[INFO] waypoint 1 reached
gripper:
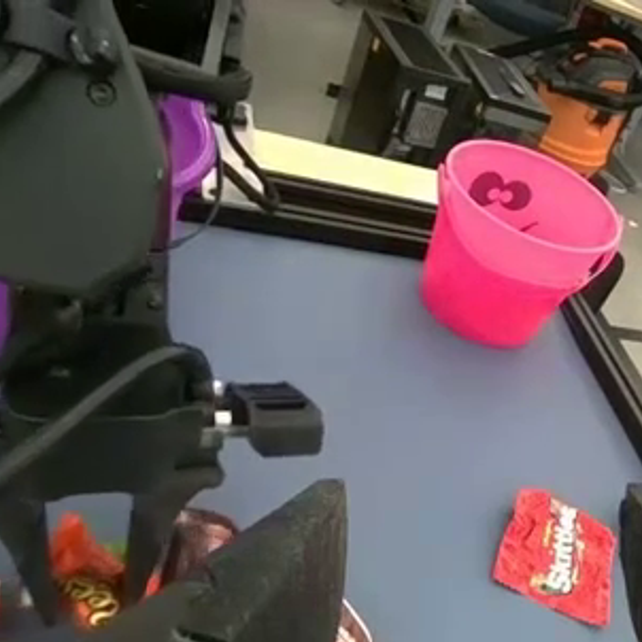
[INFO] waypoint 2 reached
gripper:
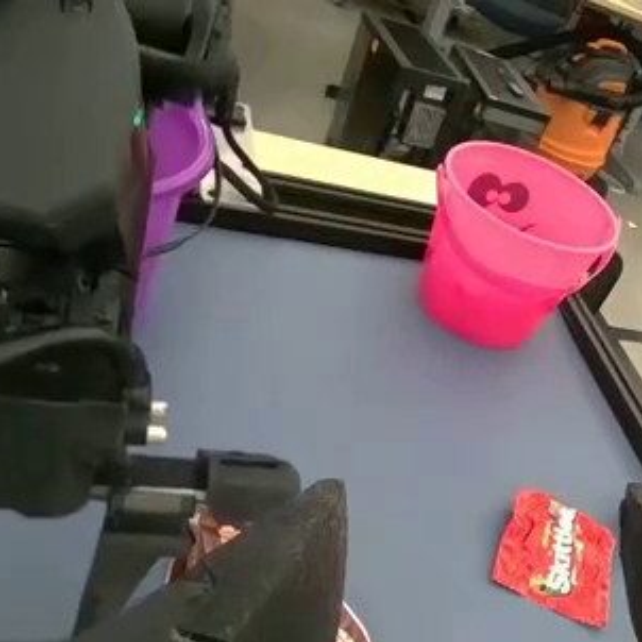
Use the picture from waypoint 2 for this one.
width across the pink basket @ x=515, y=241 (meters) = 0.137
